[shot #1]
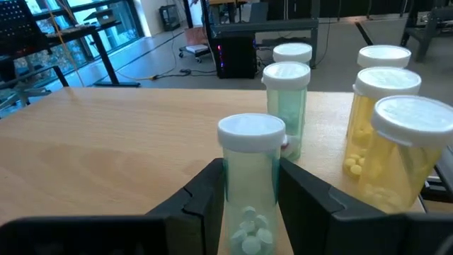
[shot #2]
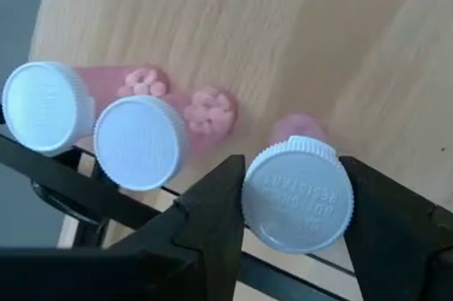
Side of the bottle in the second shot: left.
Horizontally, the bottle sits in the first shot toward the right.
